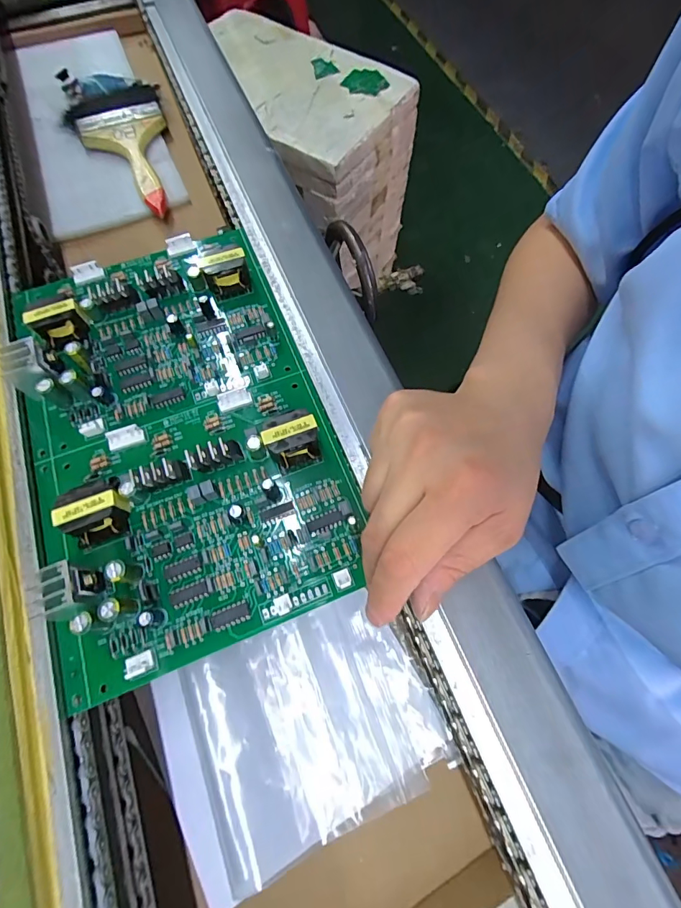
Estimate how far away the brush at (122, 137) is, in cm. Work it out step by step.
Opposite edges: (64, 111), (168, 214)
True span parallel to the image plane ≈ 15.9 cm
Span in the image = √((168 − 64)² + (214 − 111)²) = 146 px
Focal length ≈ 430 px
Distance = focal length × true span ÷ span in the image = 430 × 15.9 ÷ 146 = 46.8 cm
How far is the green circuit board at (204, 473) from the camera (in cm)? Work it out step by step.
Opposite edges: (69, 276), (229, 646)
True span parallel to the image plane ≈ 23.2 cm
Span in the image = √((229 − 69)² + (646 − 276)²) = 403 px
Distance = focal length × true span ÷ span in the image = 430 × 23.2 ÷ 403 = 24.8 cm
